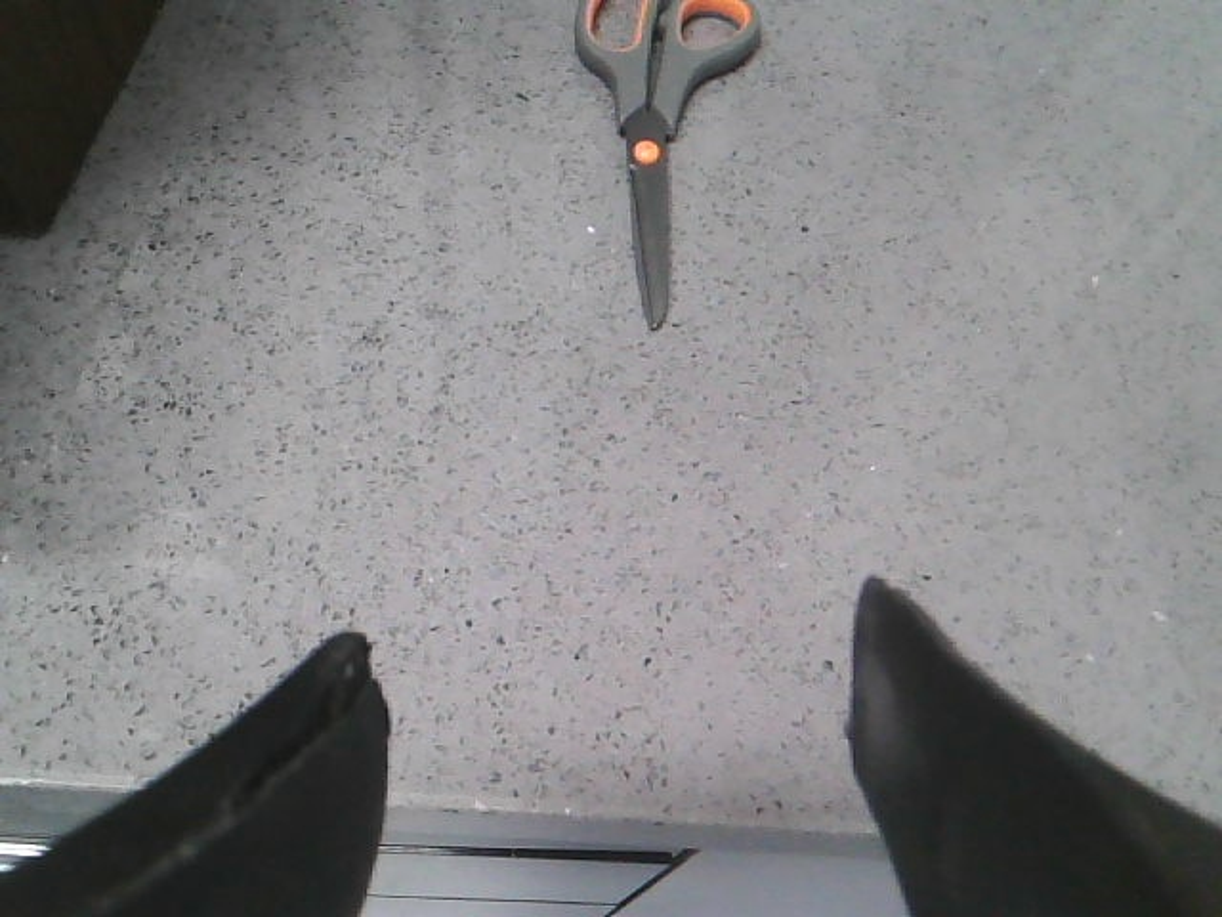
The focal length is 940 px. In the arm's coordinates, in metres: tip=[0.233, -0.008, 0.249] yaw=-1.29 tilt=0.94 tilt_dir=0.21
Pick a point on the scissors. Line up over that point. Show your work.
Scissors: at (652, 75)
Spot straight below the gripper: (572, 879)
Error right in the picture ~ 0.029 m
Error up in the picture ~ 0.304 m
Picture right, in the arm's axes = (cos(yaw), sin(yaw)) = (cos(-1.29), sin(-1.29)) = (0.277, -0.961)
Picture up, in the arm's axes = (-sin(yaw), cos(yaw)) = (0.961, 0.277)
Move = error right * picture right + error up * picture up = 0.029 * (0.277, -0.961) + 0.304 * (0.961, 0.277) = (0.300, 0.056) m
Target = tip + move = (0.233, -0.008) + (0.300, 0.056) = (0.533, 0.048) m
Distance to move = sqrt(0.300**2 + 0.056**2) = 0.305 m
Lined up before the move (within 0.02 m)? 0.305 >= 0.02, so no
